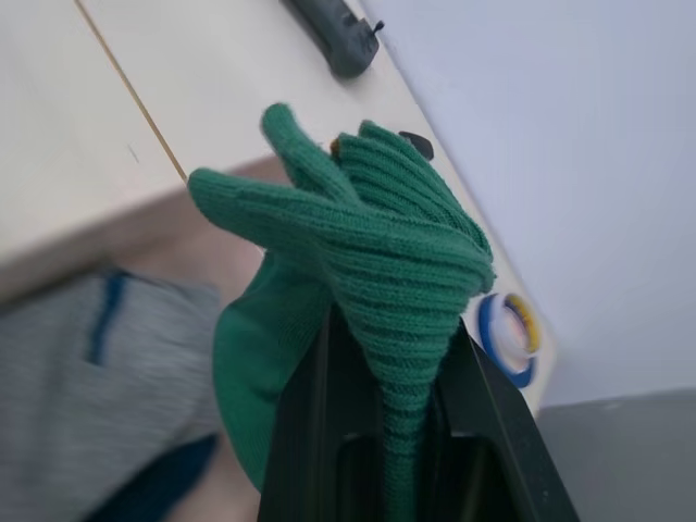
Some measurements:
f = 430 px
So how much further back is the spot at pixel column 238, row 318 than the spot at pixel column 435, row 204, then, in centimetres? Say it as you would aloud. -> Three centimetres.
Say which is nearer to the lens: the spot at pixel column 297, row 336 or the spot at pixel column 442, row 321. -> The spot at pixel column 442, row 321.
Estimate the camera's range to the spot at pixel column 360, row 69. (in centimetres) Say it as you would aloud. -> Fifty-four centimetres.
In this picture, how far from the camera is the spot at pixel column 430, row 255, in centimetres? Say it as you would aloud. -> Six centimetres.
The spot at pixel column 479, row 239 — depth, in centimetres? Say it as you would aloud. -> Eight centimetres.
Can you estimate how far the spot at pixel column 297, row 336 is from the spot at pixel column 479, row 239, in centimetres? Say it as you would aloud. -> Five centimetres.
